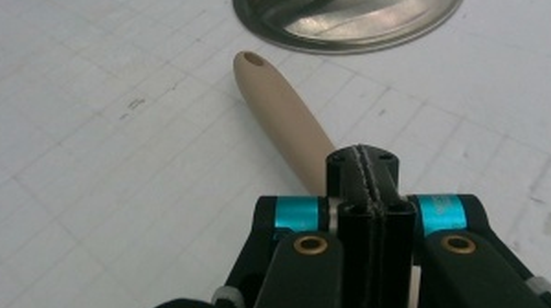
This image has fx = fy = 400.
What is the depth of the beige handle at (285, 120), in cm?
17.9
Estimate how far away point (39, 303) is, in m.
0.15
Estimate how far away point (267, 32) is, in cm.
22.9
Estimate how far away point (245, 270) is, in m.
0.07
